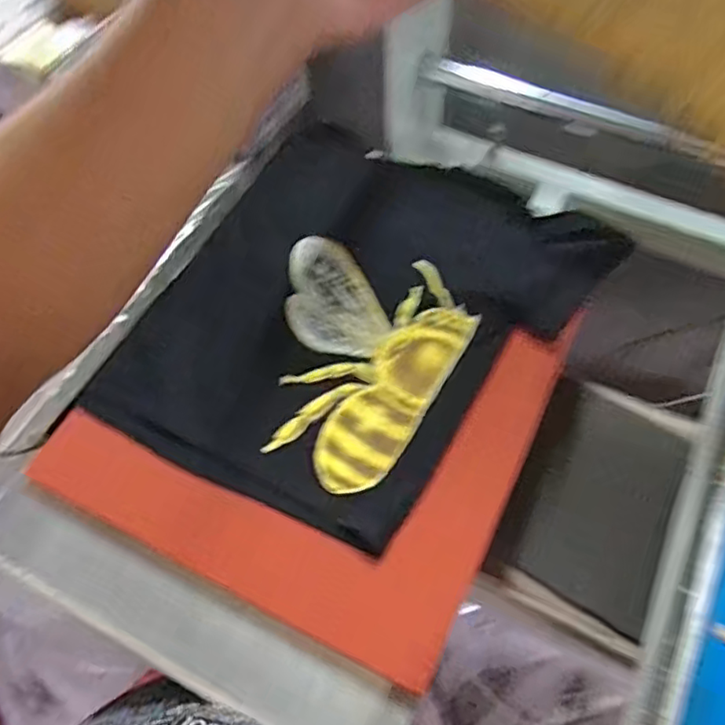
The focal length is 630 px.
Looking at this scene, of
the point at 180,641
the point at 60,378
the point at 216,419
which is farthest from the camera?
the point at 60,378

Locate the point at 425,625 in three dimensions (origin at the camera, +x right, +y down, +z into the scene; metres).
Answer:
(0.050, 0.211, 0.501)

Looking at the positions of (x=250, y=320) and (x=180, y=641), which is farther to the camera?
(x=250, y=320)

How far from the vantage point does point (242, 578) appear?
53.6 cm

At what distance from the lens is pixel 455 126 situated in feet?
3.010

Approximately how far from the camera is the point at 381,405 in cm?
59.6

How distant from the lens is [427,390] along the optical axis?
600mm

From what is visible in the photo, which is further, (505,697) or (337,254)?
(505,697)

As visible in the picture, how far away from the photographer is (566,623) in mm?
586

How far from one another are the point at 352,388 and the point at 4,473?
44.6cm

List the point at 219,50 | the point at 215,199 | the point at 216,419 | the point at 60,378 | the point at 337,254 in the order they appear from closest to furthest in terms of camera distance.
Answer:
the point at 219,50
the point at 216,419
the point at 337,254
the point at 60,378
the point at 215,199

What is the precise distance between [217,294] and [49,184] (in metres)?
0.404

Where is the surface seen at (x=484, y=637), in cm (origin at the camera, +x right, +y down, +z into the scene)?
(19.1, 43.2, 98.4)

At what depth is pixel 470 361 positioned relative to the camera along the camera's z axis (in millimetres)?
616

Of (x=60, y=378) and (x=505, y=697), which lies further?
(x=505, y=697)

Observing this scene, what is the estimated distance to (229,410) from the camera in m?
0.593

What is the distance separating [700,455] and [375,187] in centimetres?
43.8

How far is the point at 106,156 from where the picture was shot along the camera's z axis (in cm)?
24.9

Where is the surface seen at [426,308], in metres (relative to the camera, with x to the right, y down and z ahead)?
(0.067, -0.056, 0.649)

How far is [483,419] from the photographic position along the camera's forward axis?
58.7cm

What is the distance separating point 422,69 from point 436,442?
0.481 meters

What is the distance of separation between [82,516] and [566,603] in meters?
0.455

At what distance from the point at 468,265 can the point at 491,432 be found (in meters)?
0.200
